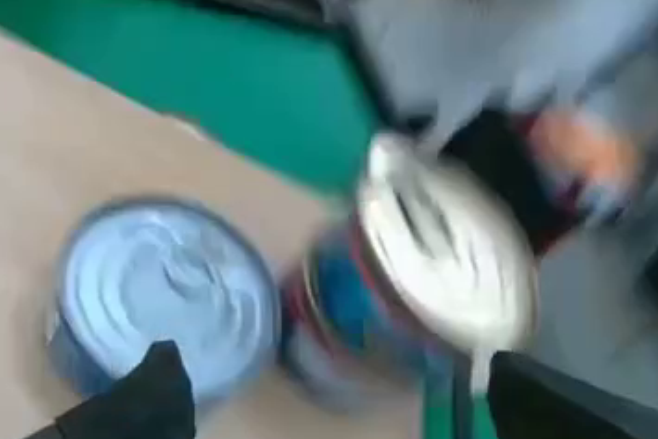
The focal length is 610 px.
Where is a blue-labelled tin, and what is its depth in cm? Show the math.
Pixel: (164, 275)
Endpoints: (57, 289), (278, 314)
Size in the image = sqrt((278 - 57)^2 + (314 - 289)^2) = 222 px
Real size: about 8.3 cm
Distance = focal length * real size / size in the image = 610 * 8.3 / 222 = 22.8 cm
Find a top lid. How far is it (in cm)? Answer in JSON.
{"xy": [443, 236], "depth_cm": 23.7}
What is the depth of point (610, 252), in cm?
265.8
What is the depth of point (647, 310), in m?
2.534
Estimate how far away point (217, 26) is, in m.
0.635
